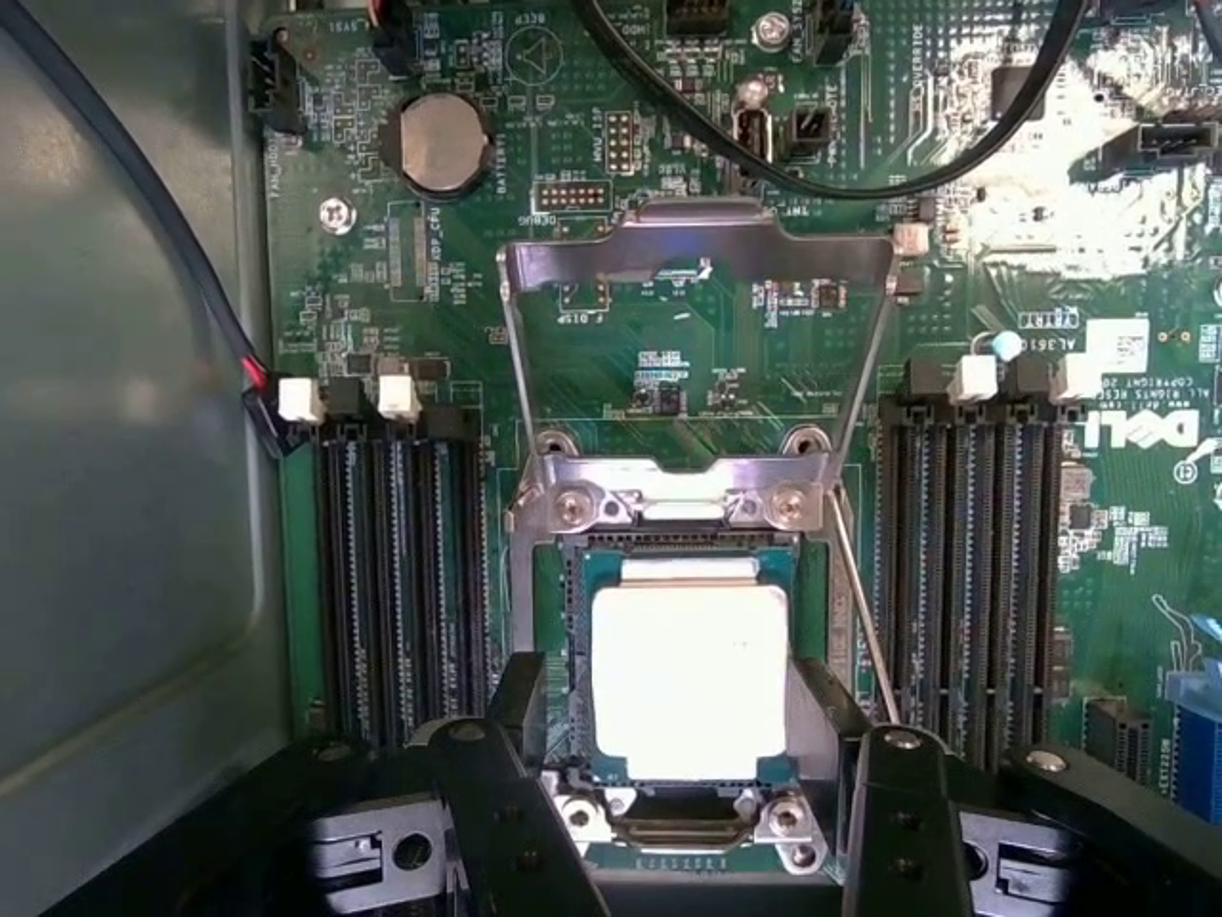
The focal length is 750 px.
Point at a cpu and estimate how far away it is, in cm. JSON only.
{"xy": [688, 679], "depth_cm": 16.2}
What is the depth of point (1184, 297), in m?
0.16
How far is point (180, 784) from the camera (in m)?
0.14
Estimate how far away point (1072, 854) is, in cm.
8.7
